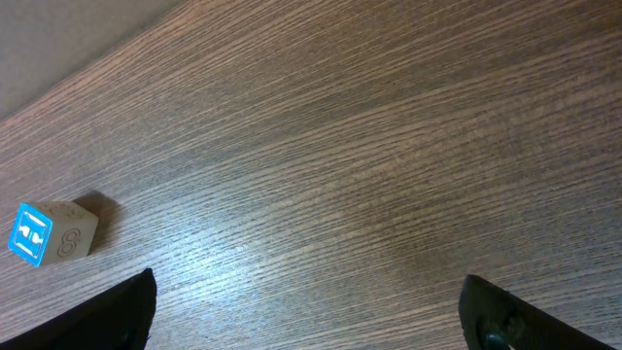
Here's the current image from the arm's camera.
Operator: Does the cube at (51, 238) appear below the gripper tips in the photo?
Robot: No.
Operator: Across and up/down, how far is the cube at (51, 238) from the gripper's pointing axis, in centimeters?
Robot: Move the gripper 14.6 cm to the left and 3.6 cm down.
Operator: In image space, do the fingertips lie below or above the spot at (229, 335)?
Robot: The fingertips appear above the spot at (229, 335) in the frame.
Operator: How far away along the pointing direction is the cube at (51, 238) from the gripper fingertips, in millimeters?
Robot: 73 mm ahead.
